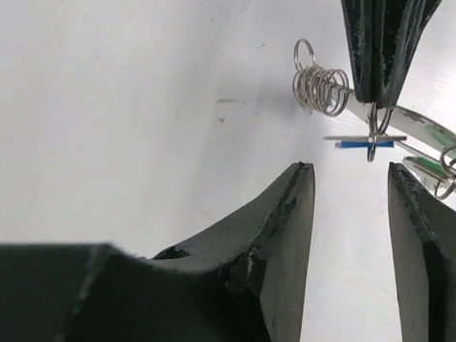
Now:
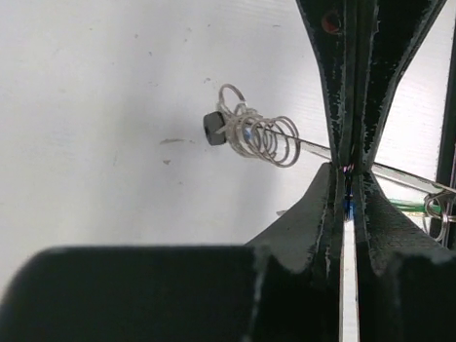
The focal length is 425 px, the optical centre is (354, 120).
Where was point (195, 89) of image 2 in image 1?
[251, 54]
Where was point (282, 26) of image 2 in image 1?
out of view
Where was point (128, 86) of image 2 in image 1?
[191, 48]
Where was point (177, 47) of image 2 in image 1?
[237, 14]
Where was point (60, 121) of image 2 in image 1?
[133, 77]
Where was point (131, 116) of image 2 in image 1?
[193, 76]
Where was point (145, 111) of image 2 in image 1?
[205, 72]
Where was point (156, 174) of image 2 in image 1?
[212, 131]
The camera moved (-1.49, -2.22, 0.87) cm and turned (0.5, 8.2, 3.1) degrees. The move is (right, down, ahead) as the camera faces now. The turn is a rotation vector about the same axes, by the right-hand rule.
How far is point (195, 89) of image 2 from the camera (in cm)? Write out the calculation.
Same point in image 1: (251, 54)
Lens distortion: small
Without the rotation = (251, 54) rotated by (-0.5, -8.2, -3.1) degrees = (180, 62)
Parallax in y = 62 - 89 = -27 px
Pixels from centre = 62 - 120 = -58 px
Depth = (focal length × move down - pixels from centre × move ahead) / parallax = (425 × (-2.22) - (-58) × 0.87) / (-27) = (-943.5 - (-50.46)) / (-27) = -893.04 / (-27) = 33.1 cm
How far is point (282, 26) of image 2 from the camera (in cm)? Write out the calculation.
Same point in image 1: out of view, so can't triangulate
Depth by eye ≈ 36.4 cm
